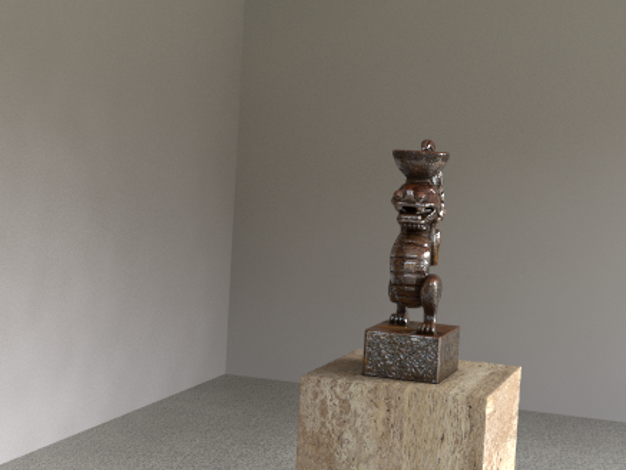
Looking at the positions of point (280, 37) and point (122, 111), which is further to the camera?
point (280, 37)

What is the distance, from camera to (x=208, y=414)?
491 cm

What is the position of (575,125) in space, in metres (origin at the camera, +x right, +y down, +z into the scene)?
(1.08, -0.45, 5.28)

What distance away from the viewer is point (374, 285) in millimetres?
5575

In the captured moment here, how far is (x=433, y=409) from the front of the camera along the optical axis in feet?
6.27

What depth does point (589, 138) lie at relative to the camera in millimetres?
5267

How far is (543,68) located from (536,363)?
123cm

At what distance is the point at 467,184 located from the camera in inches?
214

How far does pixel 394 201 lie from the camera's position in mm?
2001

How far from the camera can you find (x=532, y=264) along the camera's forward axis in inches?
211

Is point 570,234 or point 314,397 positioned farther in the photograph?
point 570,234

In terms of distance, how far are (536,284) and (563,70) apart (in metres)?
0.89

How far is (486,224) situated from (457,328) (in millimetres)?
3360

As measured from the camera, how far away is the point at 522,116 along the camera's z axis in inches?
211

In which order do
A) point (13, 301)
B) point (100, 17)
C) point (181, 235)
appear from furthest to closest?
point (181, 235) > point (100, 17) > point (13, 301)

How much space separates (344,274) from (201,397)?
0.87m

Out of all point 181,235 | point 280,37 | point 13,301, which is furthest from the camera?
point 280,37

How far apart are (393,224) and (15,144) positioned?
2073 mm

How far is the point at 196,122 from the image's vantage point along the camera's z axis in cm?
528

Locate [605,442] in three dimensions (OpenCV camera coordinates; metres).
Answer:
(1.10, 0.78, 4.89)

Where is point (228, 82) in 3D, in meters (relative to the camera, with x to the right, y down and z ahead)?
(-0.37, -0.67, 5.58)

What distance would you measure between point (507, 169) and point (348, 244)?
2.51ft

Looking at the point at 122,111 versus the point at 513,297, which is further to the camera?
the point at 513,297
